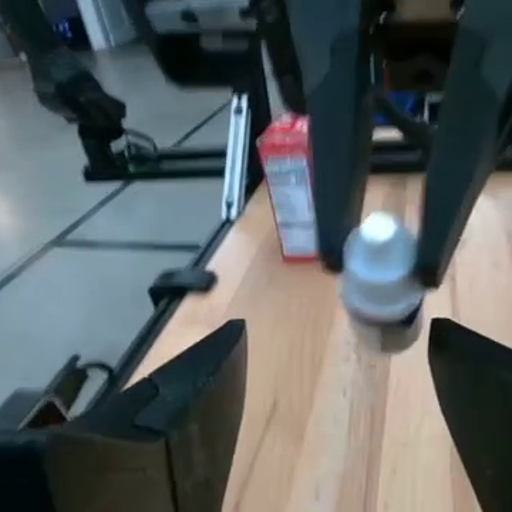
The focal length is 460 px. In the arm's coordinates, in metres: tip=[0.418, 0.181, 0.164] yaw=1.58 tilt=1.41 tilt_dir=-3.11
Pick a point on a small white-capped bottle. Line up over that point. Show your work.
Small white-capped bottle: at (383, 293)
Going straight down, the gripper lands at: (335, 336)
Offset right in the image ≈ 0.010 m
Offset up in the image ≈ -0.015 m (as if seen from straight overhead; perspective puts the point's pixel above the landing spot)
Image right, in the arm's axes = (cos(yaw), sin(yaw)) = (cos(1.58), sin(1.58)) = (-0.009, 1.000)
Image up, in the arm's axes = (-sin(yaw), cos(yaw)) = (-1.000, -0.009)
Move = offset right · image right + offset up · image up = 0.010 · (-0.009, 1.000) + (-0.015) · (-1.000, -0.009) = (0.015, 0.010) m
New position = tip + move = (0.418, 0.181) + (0.015, 0.010) = (0.433, 0.191) m
Distance to move = √(0.015² + 0.010²) = 0.018 m
Lined up before the move (within 0.02 m)? 0.018 < 0.02, so yes
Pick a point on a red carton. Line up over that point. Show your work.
Red carton: at (285, 154)
Going straight down, the gripper lands at: (335, 336)
Offset right in the image ≈ -0.022 m
Offset up in the image ≈ 0.280 m
Image right, in the arm's axes = (cos(yaw), sin(yaw)) = (cos(1.58), sin(1.58)) = (-0.009, 1.000)
Image up, in the arm's axes = (-sin(yaw), cos(yaw)) = (-1.000, -0.009)
Move = offset right · image right + offset up · image up = -0.022 · (-0.009, 1.000) + 0.280 · (-1.000, -0.009) = (-0.280, -0.025) m
New position = tip + move = (0.418, 0.181) + (-0.280, -0.025) = (0.138, 0.156) m
Distance to move = √((-0.280)² + (-0.025)²) = 0.281 m
Lined up before the move (within 0.02 m)? 0.281 ≥ 0.02, so no
